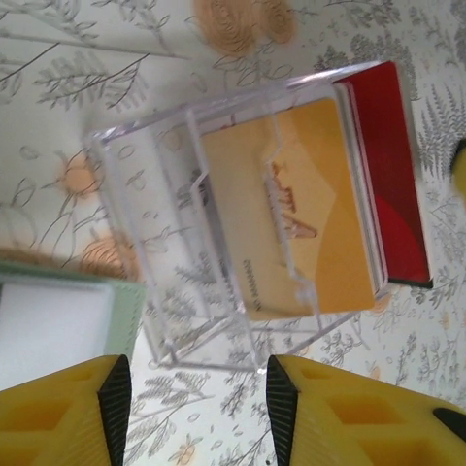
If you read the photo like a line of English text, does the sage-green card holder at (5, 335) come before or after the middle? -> before
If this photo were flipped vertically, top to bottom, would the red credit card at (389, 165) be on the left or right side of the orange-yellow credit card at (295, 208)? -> right
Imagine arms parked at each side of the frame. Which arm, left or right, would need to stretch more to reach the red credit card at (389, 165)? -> left
